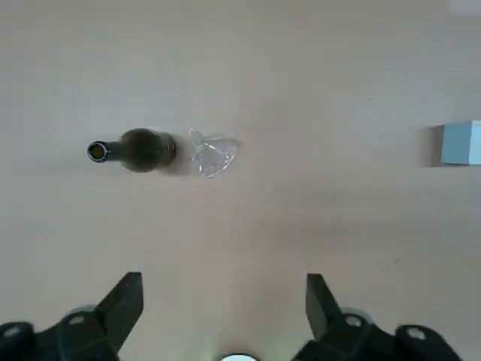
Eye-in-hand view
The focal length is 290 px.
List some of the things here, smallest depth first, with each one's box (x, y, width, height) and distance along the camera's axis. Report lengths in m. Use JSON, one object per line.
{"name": "dark glass bottle", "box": [88, 129, 88, 43], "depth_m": 0.506}
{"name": "light blue box", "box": [441, 120, 40, 45], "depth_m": 0.627}
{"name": "clear plastic wrapper", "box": [189, 129, 51, 49], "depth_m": 0.687}

